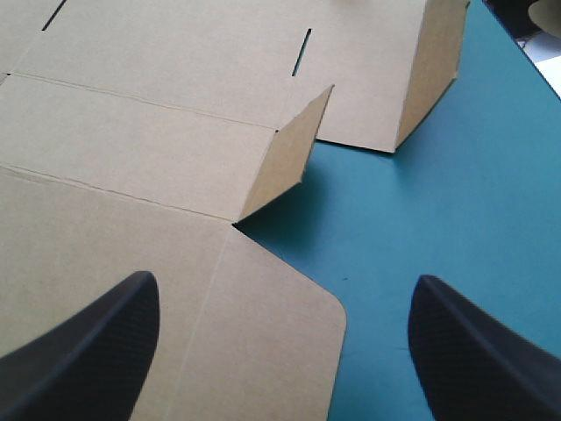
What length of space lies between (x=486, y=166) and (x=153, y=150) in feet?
0.905

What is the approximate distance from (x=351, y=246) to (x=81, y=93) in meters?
0.292

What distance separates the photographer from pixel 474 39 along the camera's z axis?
1.324 ft

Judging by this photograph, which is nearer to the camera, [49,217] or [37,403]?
[37,403]

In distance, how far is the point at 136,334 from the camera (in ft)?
0.344

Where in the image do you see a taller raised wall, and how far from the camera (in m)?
[434,71], 0.305 m

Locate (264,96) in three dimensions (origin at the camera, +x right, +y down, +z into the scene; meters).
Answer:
(-0.014, -0.084, 0.392)

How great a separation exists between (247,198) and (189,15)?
22.3 cm

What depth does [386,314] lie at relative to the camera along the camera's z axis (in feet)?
0.983

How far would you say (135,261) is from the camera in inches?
13.04

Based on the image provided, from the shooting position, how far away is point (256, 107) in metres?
0.388

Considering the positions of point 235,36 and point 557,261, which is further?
point 235,36

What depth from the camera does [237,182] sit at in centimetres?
35.5

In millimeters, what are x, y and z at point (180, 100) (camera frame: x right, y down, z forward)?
(-91, -82, 400)

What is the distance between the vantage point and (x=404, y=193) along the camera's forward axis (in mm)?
339

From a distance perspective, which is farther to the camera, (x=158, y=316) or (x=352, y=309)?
(x=352, y=309)

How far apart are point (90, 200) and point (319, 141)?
19.7 centimetres

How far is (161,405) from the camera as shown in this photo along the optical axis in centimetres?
28.5
